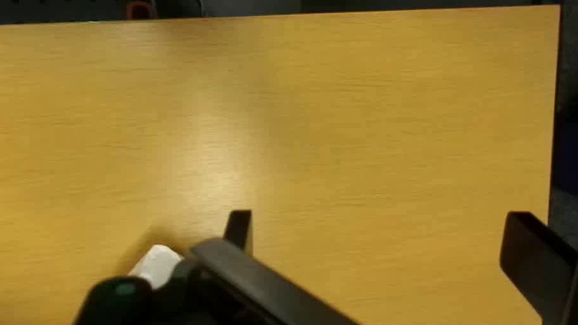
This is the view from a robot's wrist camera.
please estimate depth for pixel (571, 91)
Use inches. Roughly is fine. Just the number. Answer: 64
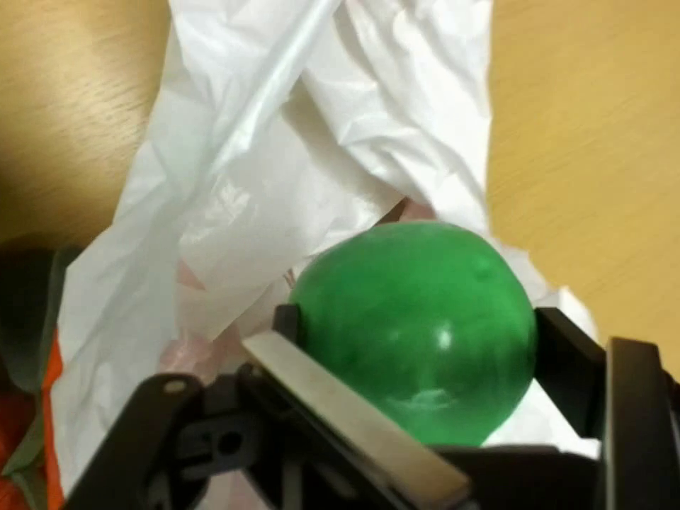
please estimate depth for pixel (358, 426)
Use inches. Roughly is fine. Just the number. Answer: 4
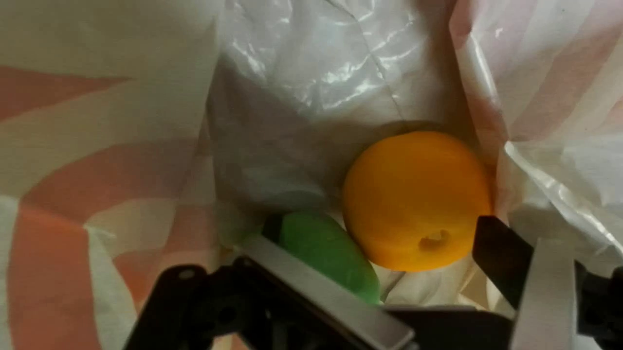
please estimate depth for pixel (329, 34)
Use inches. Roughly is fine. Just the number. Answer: 6
